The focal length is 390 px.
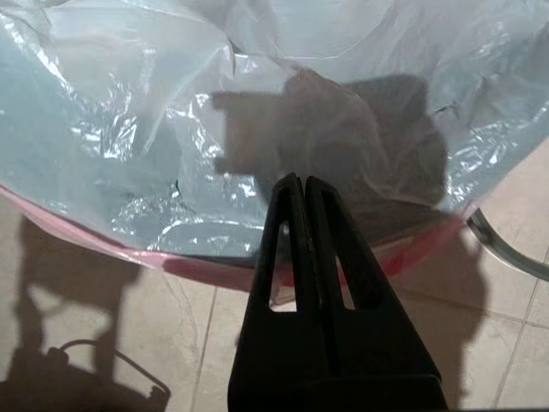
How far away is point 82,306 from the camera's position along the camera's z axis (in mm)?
445

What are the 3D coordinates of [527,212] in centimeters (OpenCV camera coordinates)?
(23.7, 0.6, 36.5)

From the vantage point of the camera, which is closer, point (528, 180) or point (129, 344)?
point (528, 180)

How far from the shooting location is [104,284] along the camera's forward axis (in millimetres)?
437

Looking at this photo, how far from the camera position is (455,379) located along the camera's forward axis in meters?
0.396

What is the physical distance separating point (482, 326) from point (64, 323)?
45.1cm

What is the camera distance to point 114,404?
0.455 meters

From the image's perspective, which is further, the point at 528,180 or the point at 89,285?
the point at 89,285

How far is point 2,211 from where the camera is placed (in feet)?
1.456

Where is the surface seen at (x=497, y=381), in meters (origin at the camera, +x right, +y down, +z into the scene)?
(0.223, 0.176, 0.391)

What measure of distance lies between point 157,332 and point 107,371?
8.1cm

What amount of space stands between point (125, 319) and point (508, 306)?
1.308 feet

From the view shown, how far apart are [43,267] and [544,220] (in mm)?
525

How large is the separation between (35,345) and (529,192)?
1.825ft

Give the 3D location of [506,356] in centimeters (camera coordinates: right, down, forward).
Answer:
(22.9, 14.9, 38.6)

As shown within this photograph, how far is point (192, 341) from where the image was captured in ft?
1.415

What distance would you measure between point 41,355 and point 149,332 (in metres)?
0.142

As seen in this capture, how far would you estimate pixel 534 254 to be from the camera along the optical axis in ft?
1.211

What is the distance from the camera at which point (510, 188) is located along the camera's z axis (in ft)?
1.196

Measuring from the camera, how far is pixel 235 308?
421 mm
